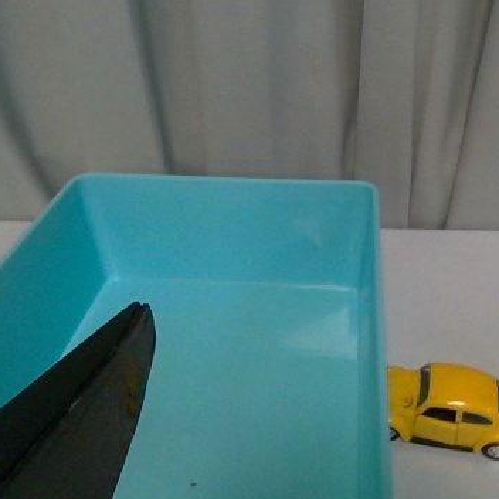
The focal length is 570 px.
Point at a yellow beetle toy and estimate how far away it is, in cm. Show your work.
Position in the image: (457, 408)
Edge pixels: (452, 447), (469, 368)
Apparent size = √((469 − 452)² + (447 − 368)²) = 81 px
Physical size ≈ 5.0 cm
Depth = focal length × physical size / apparent size = 570 × 5.0 / 81 = 35.2 cm
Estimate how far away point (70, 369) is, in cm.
7.9
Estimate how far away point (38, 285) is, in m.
0.39
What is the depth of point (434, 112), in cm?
48.6
